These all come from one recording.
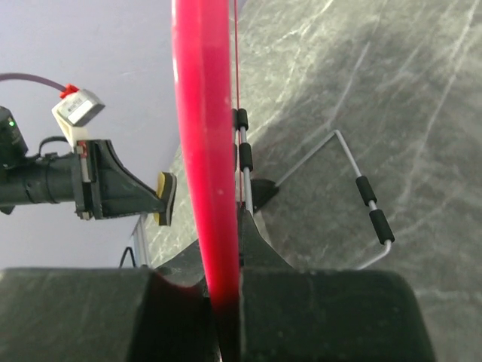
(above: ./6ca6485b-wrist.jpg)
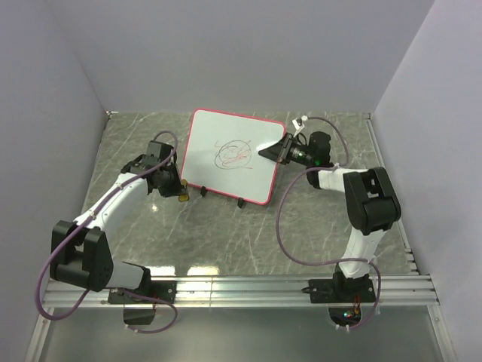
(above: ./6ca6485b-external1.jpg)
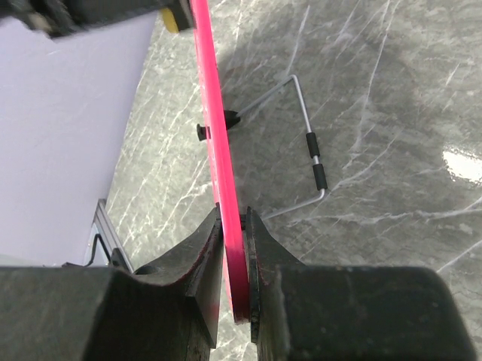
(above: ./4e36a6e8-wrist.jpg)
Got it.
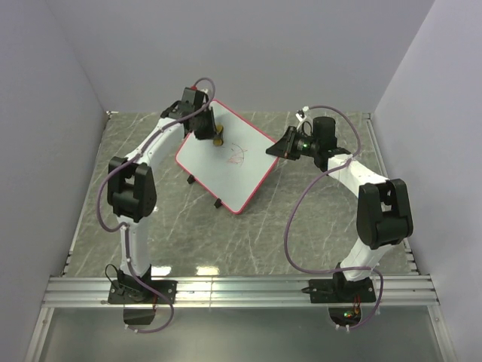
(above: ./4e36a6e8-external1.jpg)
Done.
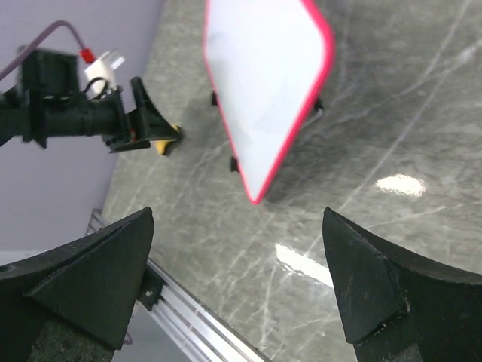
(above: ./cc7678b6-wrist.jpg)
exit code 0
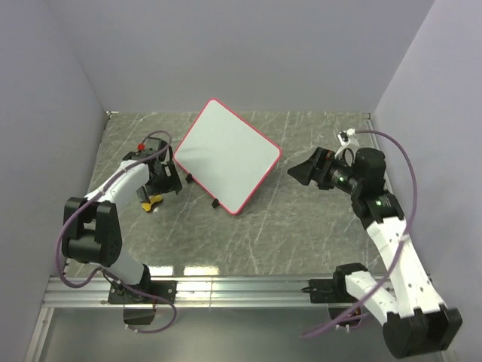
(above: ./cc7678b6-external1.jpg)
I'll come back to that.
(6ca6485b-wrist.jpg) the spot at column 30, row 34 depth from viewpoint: 591 millimetres
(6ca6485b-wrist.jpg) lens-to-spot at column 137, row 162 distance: 774 millimetres
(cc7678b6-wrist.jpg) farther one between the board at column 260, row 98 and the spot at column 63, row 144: the spot at column 63, row 144
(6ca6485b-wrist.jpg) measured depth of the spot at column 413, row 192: 228 millimetres
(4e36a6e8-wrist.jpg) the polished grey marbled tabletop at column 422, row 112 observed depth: 239 millimetres
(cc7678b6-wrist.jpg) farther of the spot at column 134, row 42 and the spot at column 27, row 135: the spot at column 134, row 42
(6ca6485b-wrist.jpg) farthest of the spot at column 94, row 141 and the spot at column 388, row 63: the spot at column 94, row 141
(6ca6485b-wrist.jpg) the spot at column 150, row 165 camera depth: 791 millimetres
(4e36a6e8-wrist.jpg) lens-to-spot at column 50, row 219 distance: 767 millimetres
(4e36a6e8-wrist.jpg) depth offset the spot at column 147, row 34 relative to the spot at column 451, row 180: 483 millimetres
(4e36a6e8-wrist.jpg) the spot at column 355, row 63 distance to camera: 287 millimetres
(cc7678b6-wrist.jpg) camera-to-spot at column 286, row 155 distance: 447 millimetres
